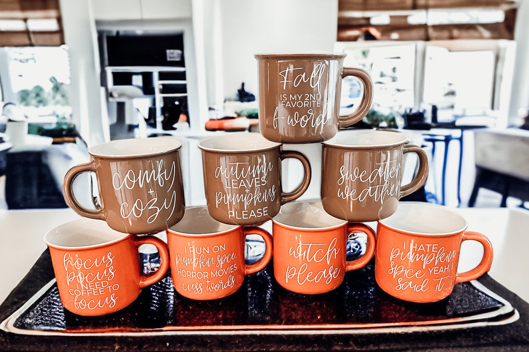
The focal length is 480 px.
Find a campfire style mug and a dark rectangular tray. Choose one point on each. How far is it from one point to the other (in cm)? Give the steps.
Campfire style mug: pixel (99, 266), depth ≈ 46.4 cm
Dark rectangular tray: pixel (265, 310), depth ≈ 48.5 cm
Difference in the image plane ≈ 16.8 cm
Depth difference = 48.5 − 46.4 = 2.1 cm
Straight-line distance = √(difference in the image plane² + depth difference²) = √(16.8² + 2.1²) = 16.9 cm
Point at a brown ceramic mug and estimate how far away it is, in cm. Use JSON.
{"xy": [134, 184], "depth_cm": 46.0}
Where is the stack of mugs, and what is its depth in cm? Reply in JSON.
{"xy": [259, 201], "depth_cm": 48.8}
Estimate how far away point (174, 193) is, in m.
0.49
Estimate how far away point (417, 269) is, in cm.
48.2
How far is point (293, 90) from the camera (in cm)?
47.1
